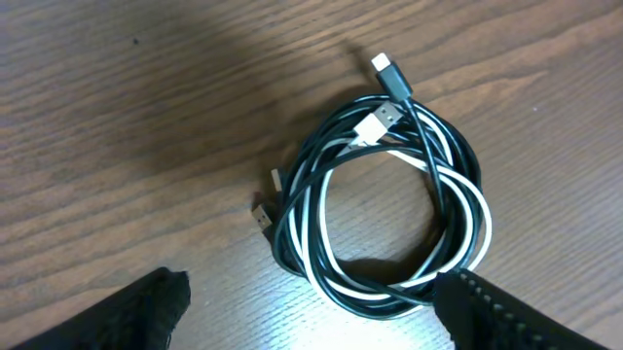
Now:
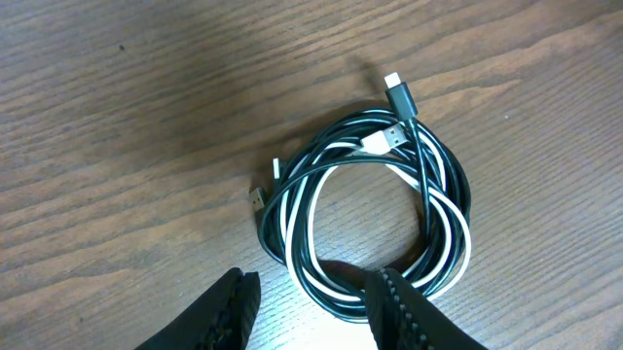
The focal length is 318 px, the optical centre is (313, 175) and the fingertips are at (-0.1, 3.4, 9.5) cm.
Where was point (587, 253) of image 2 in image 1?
[615, 247]
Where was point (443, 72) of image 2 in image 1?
[470, 64]
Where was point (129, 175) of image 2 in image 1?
[149, 178]
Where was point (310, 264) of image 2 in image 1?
[332, 272]
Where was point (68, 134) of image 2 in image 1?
[81, 136]
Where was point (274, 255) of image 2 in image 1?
[291, 269]
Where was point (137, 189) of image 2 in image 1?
[158, 193]
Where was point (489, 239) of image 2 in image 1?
[520, 235]
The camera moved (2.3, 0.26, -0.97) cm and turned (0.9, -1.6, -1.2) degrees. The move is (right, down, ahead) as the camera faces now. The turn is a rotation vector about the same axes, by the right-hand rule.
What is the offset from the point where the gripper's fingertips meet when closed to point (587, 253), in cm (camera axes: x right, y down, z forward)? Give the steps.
In image 1: (615, 247)
Lens distortion: small
Corrected for the turn = (615, 247) rotated by (-0.9, 1.6, 1.2) degrees = (632, 261)
Disparity in x = 632 - 587 = 45 px
Pixels from centre = 632 - 313 = 319 px
Depth = (focal length * move right - pixels from centre * move ahead) / disparity = (318 * 2.3 - 319 * (-0.97)) / 45 = (731.4 - (-309.43)) / 45 = 1040.83 / 45 = 23.1 cm
Right of the camera ~ 20.2 cm
Down from the camera ~ 5.8 cm
From the fingertips = (right, down, depth) - fingertips = (20.2, 5.8, 23.1) - (-0.1, 3.4, 9.5) = (20.3, 2.4, 13.6) cm
Is that point where the fingertips would close? no
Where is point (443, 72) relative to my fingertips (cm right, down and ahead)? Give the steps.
In image 1: (470, 64)
Lens distortion: small
Corrected for the turn = (470, 64) rotated by (-0.9, 1.6, 1.2) degrees = (483, 71)
Disparity in x = 483 - 443 = 40 px
Pixels from centre = 483 - 313 = 170 px
Depth = (focal length * move right - pixels from centre * move ahead) / disparity = (318 * 2.3 - 170 * (-0.97)) / 40 = (731.4 - (-164.9)) / 40 = 896.3 / 40 = 22.4 cm
Right of the camera = (x - centre x) * depth / focal length = (443 - 313) * 22.4 / 318 = 9.2 cm
Down from the camera = (y - centre y) * depth / focal length = (72 - 175) * 22.4 / 318 = -7.3 cm
From the fingertips = (right, down, depth) - fingertips = (9.2, -7.3, 22.4) - (-0.1, 3.4, 9.5) = (9.3, -10.7, 12.9) cm
Is that point where the fingertips would close? no
